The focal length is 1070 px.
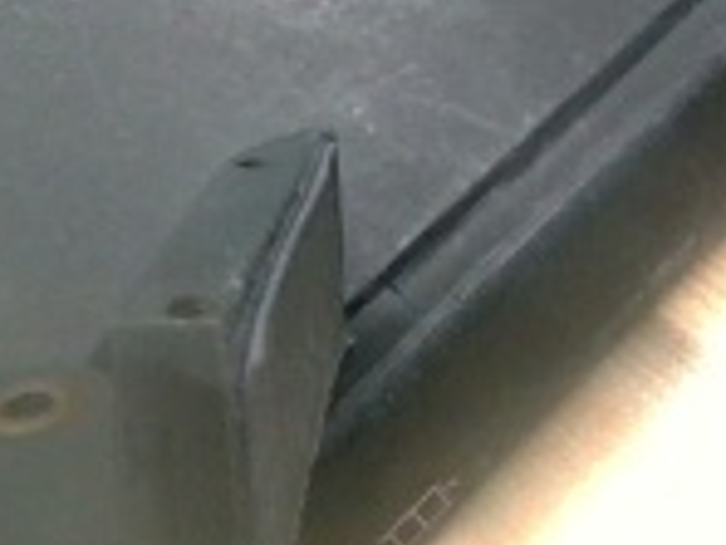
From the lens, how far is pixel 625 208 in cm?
10.0

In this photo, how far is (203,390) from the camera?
0.215 feet

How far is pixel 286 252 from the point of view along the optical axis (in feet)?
0.250

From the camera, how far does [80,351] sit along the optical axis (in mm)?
97

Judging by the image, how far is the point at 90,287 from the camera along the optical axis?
9.9cm

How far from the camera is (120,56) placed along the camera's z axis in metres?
0.108

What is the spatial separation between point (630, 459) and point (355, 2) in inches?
2.66

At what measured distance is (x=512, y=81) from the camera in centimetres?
9.9

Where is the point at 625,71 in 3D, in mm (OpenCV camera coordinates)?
(25, -19, 99)

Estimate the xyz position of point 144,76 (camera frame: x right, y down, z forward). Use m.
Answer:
(-0.021, -0.020, 0.107)

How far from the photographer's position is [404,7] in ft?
0.348

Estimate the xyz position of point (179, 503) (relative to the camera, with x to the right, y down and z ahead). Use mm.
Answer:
(-10, 13, 66)

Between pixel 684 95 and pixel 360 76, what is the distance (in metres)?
0.031

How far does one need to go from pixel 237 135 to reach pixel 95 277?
0.059 ft

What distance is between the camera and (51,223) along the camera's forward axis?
0.102 meters
